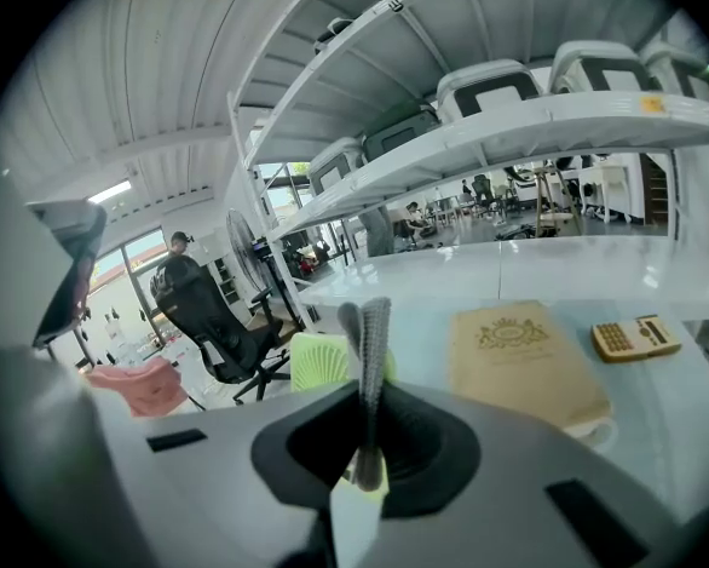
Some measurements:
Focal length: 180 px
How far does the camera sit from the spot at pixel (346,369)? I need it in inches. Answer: roughly 5.9in
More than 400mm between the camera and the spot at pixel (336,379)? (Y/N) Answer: N
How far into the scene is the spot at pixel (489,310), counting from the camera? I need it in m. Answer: roughly 0.252m
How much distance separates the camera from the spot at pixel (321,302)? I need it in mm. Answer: roughly 874mm
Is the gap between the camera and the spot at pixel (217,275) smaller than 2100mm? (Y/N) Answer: N
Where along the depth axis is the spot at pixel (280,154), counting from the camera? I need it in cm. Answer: roughly 86.8cm
